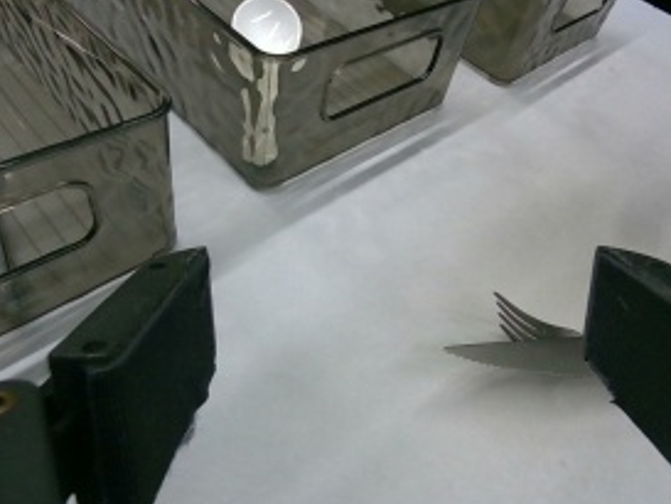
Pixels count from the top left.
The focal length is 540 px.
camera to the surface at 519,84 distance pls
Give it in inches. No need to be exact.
15 in

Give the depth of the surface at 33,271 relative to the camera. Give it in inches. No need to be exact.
7 in

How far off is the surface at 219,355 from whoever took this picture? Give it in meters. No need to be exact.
0.21 m

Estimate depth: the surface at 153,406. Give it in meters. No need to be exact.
0.07 m

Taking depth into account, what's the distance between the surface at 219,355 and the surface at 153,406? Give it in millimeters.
141 mm

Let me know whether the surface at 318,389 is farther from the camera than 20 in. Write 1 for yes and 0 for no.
0

